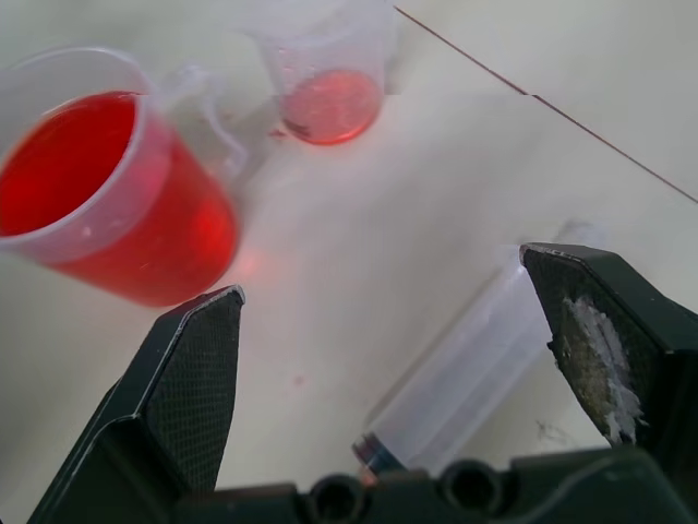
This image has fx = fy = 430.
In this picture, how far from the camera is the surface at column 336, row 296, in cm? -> 22.3 centimeters
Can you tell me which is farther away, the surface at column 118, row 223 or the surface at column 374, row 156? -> the surface at column 374, row 156
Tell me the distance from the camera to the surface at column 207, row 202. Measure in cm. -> 20.6 centimeters
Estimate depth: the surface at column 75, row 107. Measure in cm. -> 19.1 centimeters
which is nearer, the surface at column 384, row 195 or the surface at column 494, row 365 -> the surface at column 494, row 365
